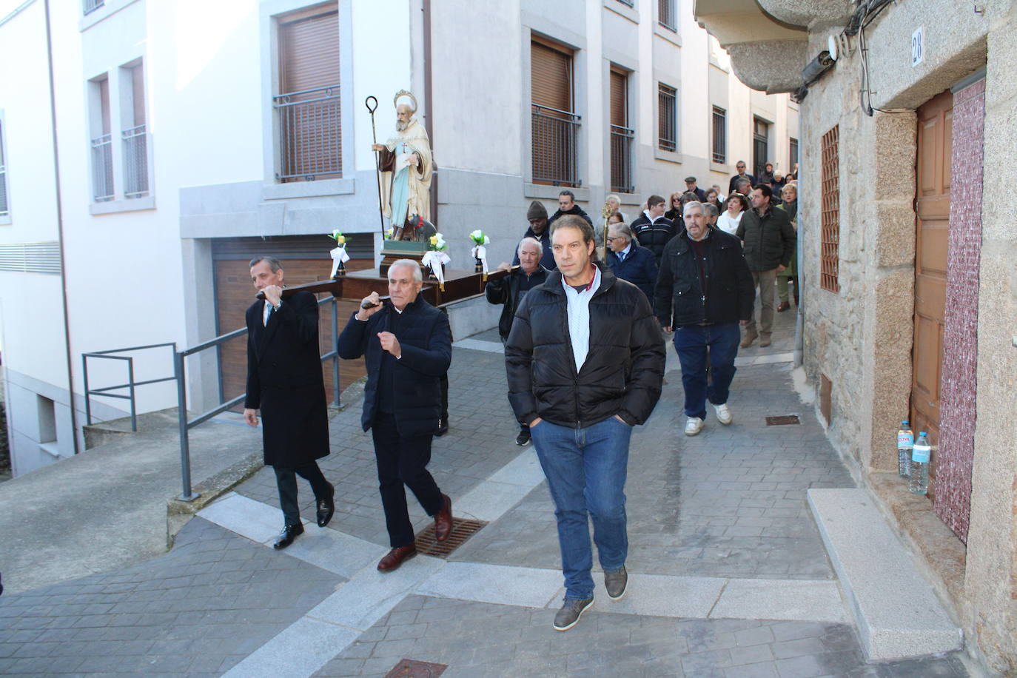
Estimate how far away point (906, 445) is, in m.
4.633
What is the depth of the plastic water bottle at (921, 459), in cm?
441.8
